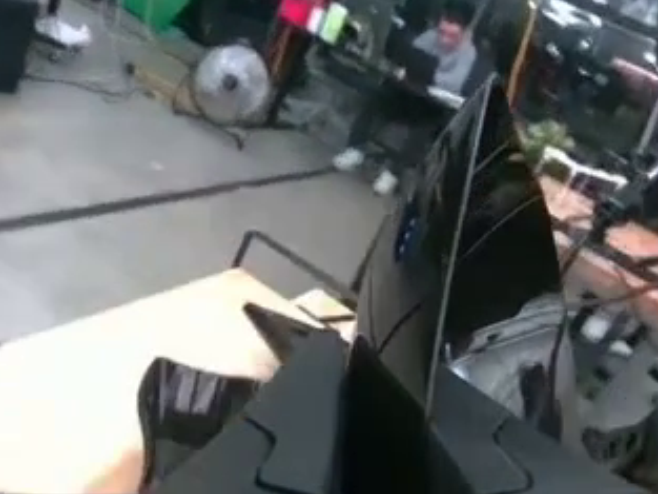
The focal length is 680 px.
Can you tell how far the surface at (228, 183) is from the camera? 3.67 meters
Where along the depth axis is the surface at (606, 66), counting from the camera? 3.53 meters
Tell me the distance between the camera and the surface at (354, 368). 0.10 meters
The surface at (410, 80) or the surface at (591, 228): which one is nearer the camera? The surface at (591, 228)
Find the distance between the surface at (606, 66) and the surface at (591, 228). 2.07 meters
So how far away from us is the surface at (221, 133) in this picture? 4.48 meters
